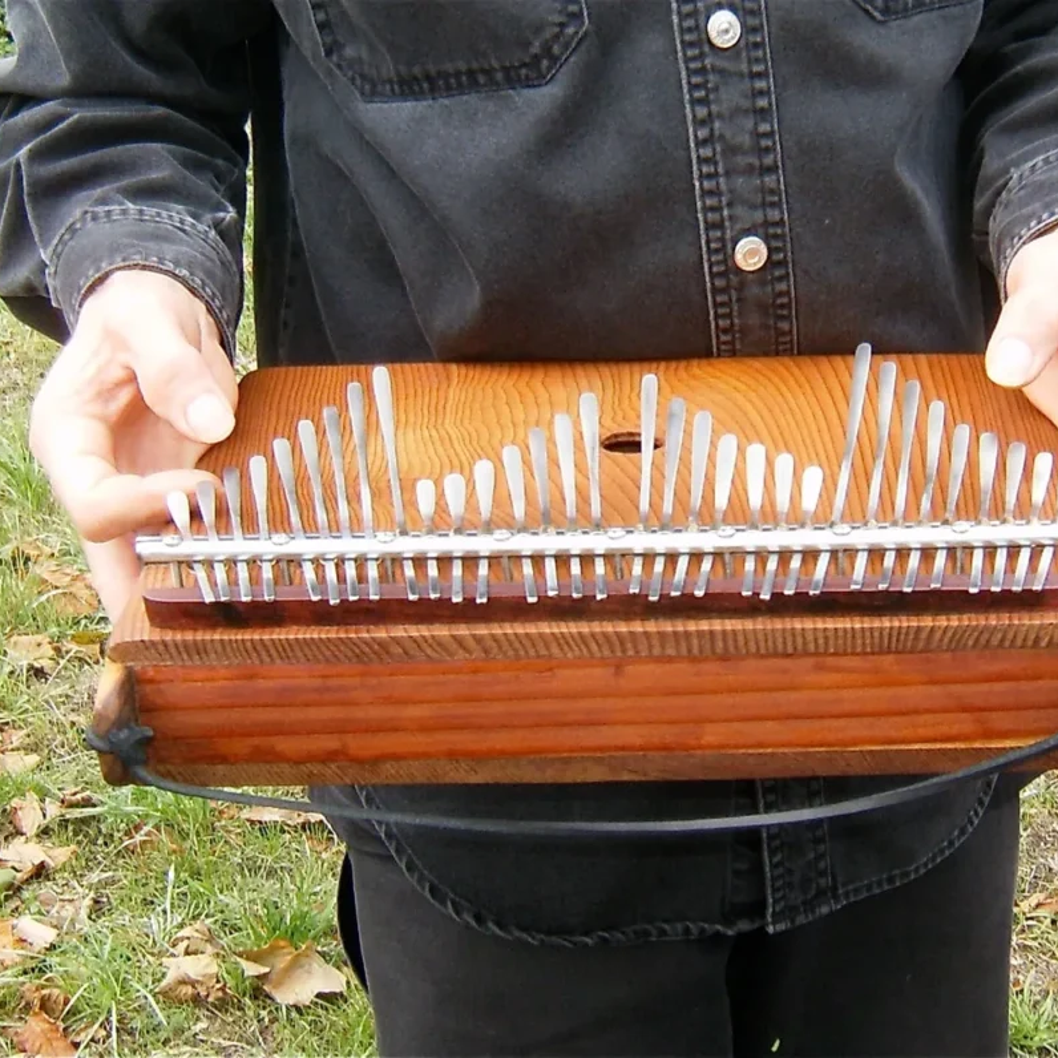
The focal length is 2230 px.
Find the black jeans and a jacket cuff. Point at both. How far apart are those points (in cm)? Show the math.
Black jeans: pixel (701, 986), depth ~ 101.1 cm
Jacket cuff: pixel (148, 253), depth ~ 92.4 cm
Difference in the image plane ~ 39.8 cm
Depth difference = 101.1 - 92.4 = 8.7 cm
Straight-line distance = sqrt(difference in the image plane**2 + depth difference**2) = sqrt(39.8**2 + 8.7**2) = 40.7 cm
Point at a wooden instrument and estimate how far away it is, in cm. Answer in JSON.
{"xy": [626, 574], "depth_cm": 82.7}
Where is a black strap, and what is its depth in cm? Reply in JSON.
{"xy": [869, 802], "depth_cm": 85.3}
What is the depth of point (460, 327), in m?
0.959
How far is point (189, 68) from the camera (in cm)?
97.9
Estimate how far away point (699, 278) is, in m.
0.951
